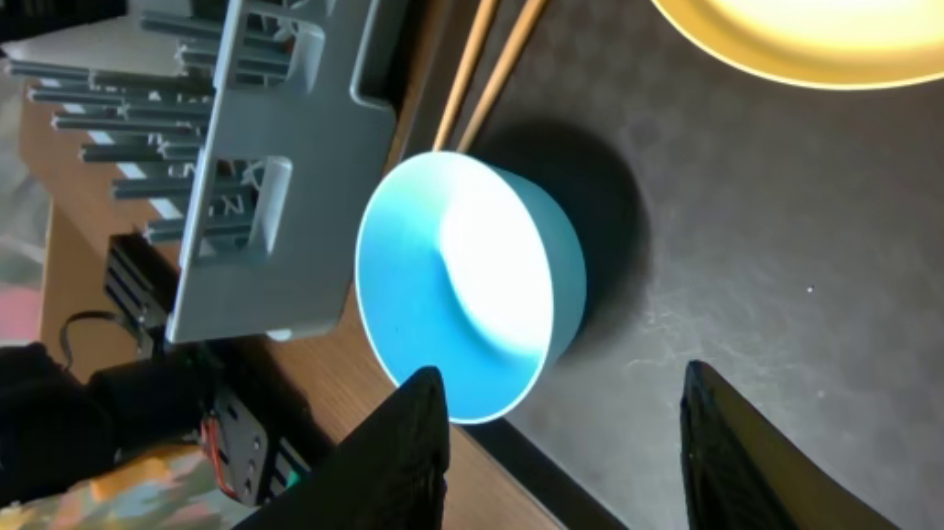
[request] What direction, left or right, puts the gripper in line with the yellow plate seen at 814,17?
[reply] Right
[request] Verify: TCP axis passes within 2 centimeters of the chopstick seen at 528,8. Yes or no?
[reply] No
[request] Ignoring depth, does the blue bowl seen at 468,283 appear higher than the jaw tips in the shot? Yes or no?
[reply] Yes
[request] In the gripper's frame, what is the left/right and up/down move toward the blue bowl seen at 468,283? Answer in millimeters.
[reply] Left by 46 millimeters, then down by 105 millimeters
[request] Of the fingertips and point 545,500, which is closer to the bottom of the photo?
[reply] Point 545,500
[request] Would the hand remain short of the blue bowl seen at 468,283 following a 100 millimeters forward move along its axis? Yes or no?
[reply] Yes
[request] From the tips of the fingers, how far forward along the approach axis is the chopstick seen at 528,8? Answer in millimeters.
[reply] 230 millimeters
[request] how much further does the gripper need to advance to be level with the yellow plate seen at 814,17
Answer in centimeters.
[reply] 15.2 centimeters
